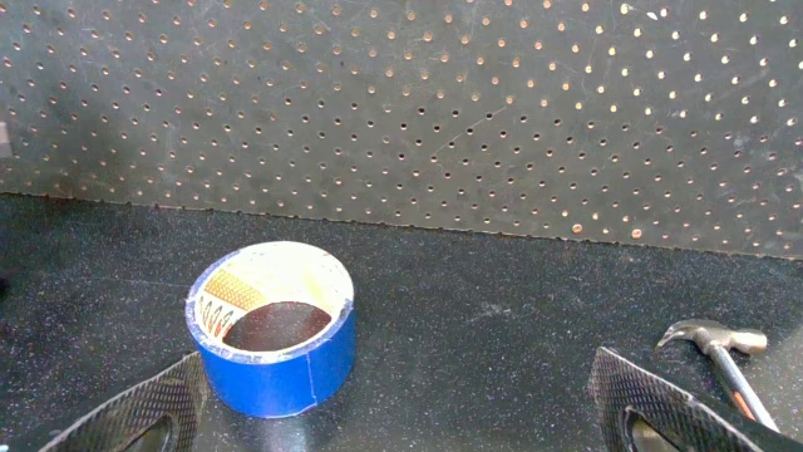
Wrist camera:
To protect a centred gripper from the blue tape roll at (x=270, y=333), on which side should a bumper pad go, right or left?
Left.
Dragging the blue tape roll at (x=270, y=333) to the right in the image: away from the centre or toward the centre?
Toward the centre.
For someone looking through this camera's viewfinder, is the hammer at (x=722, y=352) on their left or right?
Right.
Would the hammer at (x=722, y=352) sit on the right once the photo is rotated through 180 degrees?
No.
